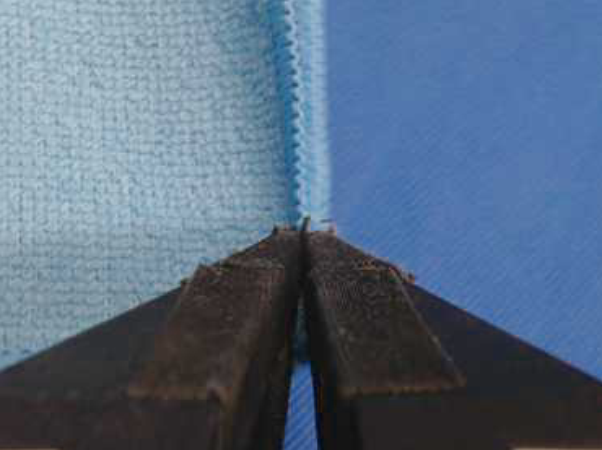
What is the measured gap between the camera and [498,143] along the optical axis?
0.640 ft

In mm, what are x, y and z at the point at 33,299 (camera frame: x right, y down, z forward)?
(-32, 9, 125)

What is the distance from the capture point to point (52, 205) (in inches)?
6.60

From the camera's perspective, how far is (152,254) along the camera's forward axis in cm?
16.8

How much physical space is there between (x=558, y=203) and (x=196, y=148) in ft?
0.23

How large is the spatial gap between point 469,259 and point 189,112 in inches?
2.29

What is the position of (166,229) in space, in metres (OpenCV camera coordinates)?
(-0.022, 0.001, 0.169)

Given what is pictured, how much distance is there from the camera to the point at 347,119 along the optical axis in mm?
187

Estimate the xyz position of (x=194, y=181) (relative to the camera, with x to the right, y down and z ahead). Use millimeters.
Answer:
(-18, -7, 172)

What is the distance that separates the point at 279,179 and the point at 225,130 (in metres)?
0.01

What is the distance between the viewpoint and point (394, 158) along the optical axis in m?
0.19

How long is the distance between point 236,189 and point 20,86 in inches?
1.56

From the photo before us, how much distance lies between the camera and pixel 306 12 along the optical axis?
7.23 inches

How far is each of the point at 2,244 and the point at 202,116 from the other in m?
0.04

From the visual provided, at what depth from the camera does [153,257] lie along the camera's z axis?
0.551 feet

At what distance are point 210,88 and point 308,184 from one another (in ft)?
0.08

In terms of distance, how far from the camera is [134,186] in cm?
17.0

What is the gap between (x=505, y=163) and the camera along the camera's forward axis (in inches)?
7.68
